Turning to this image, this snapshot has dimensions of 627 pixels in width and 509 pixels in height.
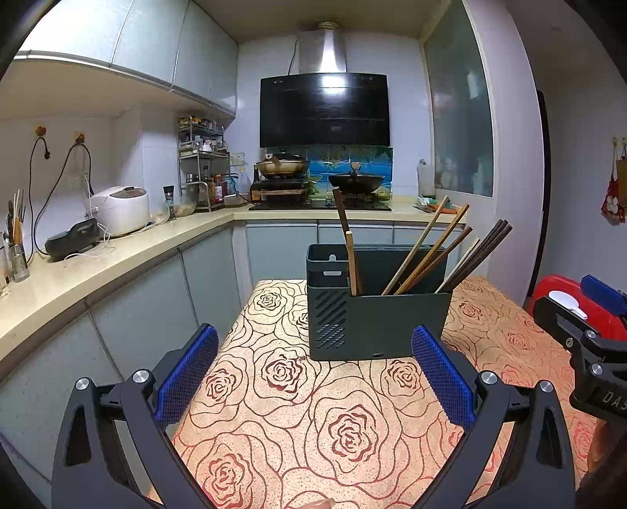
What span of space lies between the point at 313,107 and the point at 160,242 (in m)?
1.23

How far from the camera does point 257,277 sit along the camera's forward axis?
4.178 ft

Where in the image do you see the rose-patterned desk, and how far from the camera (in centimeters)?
(314, 411), 25.6 centimeters

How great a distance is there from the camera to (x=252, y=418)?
243mm

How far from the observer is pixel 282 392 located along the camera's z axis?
11.31 inches

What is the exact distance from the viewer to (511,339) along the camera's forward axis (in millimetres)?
328

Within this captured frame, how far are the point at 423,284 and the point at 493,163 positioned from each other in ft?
2.69

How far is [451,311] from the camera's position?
0.45 m

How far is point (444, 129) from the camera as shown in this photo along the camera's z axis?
1.18 meters

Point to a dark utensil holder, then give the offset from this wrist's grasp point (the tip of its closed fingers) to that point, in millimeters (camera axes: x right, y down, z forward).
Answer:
(376,313), offset (86, 38, 183)

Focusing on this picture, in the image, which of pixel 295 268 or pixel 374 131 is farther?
pixel 374 131

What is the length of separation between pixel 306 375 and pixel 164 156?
131.8 centimetres

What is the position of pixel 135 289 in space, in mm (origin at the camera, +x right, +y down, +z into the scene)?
(-500, 82, 544)

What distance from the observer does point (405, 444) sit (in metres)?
0.20

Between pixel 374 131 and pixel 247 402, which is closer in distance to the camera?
pixel 247 402

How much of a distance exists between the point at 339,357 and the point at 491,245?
274 millimetres

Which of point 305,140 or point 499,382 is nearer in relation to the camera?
point 499,382

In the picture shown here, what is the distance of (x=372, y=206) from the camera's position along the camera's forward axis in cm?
122.9

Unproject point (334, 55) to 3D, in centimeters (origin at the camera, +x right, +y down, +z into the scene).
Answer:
(14.7, -140.6, 120.7)
